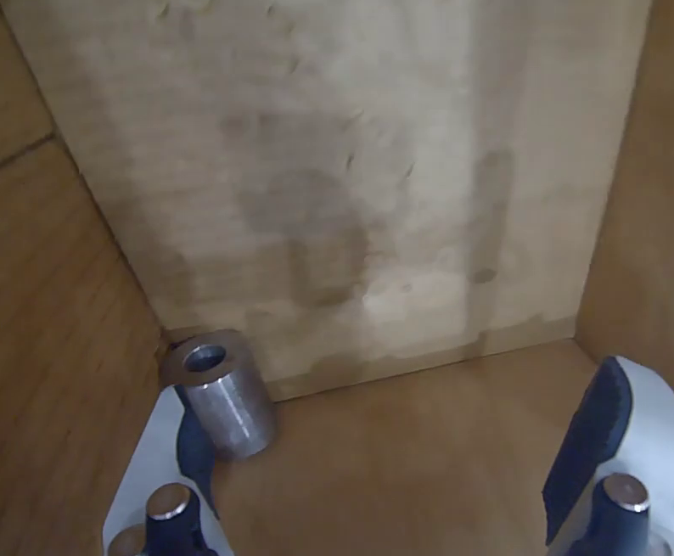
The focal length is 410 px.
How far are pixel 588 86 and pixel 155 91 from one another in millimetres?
167

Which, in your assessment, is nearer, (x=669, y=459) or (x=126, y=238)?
(x=669, y=459)

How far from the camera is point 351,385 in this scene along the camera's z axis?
234mm

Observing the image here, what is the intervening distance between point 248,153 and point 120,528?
0.133 m

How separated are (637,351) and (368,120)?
6.75 inches

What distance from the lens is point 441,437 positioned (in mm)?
193

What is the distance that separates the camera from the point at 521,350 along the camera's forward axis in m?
0.236

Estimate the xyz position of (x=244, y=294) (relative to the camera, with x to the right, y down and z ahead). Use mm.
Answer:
(-44, 10, 202)

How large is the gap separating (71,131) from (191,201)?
0.044m

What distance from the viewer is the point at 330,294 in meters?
0.206

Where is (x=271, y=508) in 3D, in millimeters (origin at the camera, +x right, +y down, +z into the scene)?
(-31, 104, 177)

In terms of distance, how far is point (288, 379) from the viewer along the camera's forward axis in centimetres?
22.9

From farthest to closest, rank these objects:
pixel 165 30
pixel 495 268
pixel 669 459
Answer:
pixel 495 268
pixel 165 30
pixel 669 459

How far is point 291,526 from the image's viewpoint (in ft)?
0.553

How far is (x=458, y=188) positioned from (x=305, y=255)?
0.075 meters

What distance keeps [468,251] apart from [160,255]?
0.455ft

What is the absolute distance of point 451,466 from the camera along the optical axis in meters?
0.179

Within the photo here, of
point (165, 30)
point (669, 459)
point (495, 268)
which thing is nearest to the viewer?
point (669, 459)

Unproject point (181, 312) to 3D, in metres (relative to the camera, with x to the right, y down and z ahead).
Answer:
(-0.073, 0.019, 0.205)

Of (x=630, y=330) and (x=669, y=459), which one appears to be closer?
(x=669, y=459)

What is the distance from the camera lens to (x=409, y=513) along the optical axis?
16.4 centimetres

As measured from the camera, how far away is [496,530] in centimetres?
15.1

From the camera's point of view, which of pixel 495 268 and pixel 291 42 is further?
pixel 495 268
